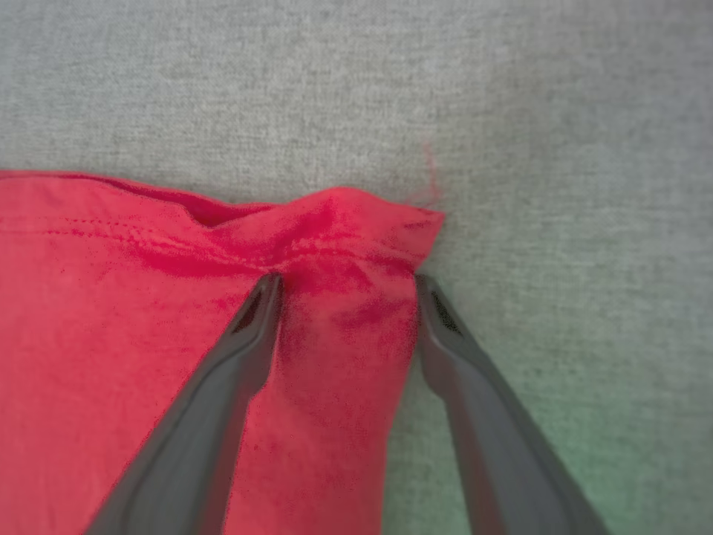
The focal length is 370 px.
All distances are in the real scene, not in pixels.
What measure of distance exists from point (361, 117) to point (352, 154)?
12 mm

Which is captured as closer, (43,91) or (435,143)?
(435,143)

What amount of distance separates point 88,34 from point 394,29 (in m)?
0.119

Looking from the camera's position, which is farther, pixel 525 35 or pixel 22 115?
pixel 22 115

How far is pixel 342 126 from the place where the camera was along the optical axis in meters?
0.119

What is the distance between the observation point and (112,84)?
133 millimetres

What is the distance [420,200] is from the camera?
0.115 metres

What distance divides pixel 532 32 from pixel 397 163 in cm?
5.4

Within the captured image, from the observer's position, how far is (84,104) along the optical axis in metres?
0.135

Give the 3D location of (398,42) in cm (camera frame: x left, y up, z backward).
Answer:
(-1.3, 7.1, -11.4)

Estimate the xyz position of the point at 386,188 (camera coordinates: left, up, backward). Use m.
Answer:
(-0.009, 0.025, -0.116)

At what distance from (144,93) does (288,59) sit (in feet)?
0.190

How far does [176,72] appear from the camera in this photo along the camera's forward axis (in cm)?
12.9

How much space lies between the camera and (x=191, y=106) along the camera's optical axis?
0.421ft

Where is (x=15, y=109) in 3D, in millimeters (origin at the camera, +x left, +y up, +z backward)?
(141, 65, -138)

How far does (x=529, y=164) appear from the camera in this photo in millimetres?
107

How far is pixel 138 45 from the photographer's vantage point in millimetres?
130

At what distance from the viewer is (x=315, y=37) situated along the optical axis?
119 millimetres

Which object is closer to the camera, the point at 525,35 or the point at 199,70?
the point at 525,35

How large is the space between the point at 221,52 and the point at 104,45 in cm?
5.1

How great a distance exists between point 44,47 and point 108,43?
29mm
